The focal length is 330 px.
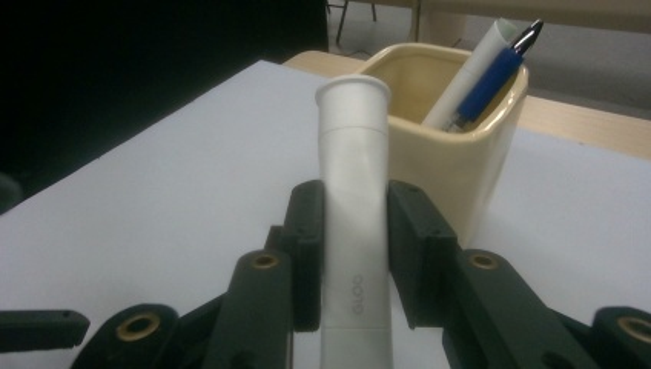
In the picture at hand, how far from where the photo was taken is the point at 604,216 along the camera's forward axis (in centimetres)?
23.2

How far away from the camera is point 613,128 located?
33.0 cm

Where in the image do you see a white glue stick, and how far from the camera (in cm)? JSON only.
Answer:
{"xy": [353, 200], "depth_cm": 8.6}

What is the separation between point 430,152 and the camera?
0.478ft

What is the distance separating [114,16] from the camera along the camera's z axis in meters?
0.529

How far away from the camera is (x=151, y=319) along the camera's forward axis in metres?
0.060

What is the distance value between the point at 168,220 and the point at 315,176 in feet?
0.428

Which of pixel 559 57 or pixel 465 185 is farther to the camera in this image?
pixel 559 57

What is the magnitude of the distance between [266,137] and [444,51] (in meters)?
0.203

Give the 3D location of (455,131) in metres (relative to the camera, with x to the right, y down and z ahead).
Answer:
(0.075, -0.031, 0.191)

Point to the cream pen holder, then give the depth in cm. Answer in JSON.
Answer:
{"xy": [452, 162], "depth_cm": 14.5}

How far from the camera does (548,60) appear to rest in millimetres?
1693

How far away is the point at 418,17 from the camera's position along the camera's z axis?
4.887 ft

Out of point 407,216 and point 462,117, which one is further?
point 462,117

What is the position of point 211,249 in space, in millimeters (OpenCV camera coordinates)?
(-86, 48, 252)

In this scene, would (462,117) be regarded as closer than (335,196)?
No

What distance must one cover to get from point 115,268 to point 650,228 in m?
0.378

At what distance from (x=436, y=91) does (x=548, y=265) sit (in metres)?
0.132

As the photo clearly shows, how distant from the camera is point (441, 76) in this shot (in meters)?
0.205
